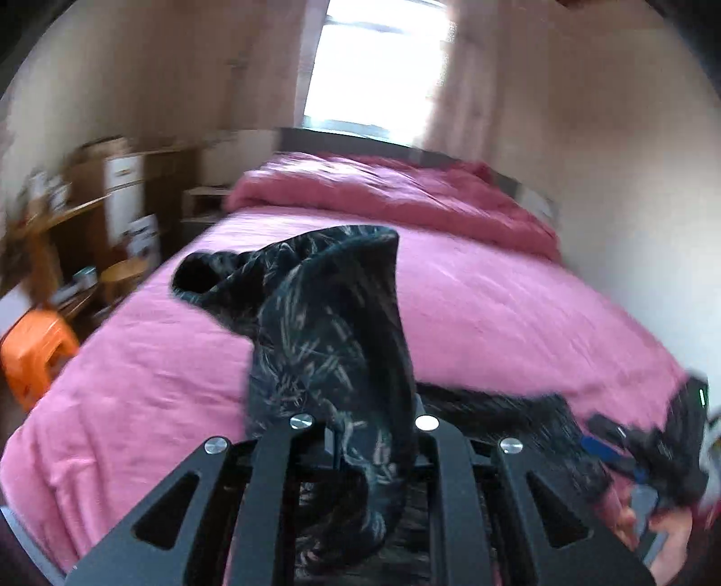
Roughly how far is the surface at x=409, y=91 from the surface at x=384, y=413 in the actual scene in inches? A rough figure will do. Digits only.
89
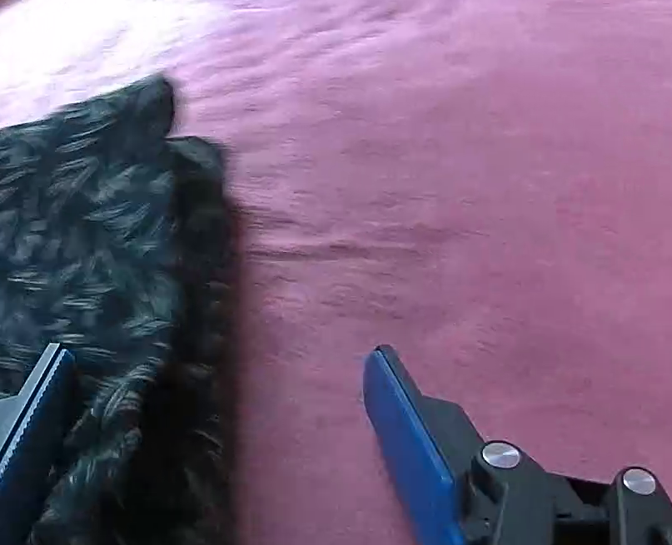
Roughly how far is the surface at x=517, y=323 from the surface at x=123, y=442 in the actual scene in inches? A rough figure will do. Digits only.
4
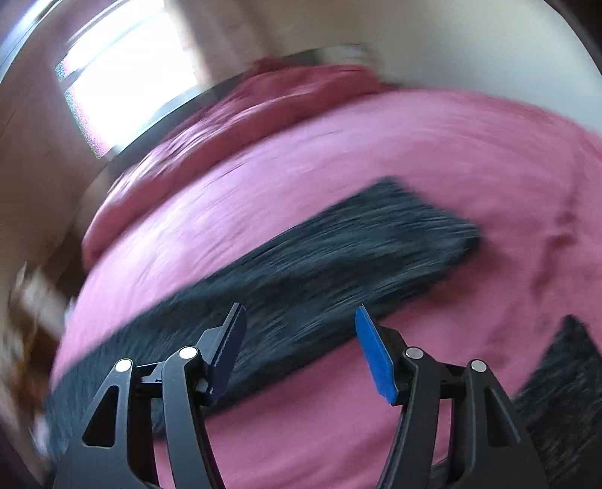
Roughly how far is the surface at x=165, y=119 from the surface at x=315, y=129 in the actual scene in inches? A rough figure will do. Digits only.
51
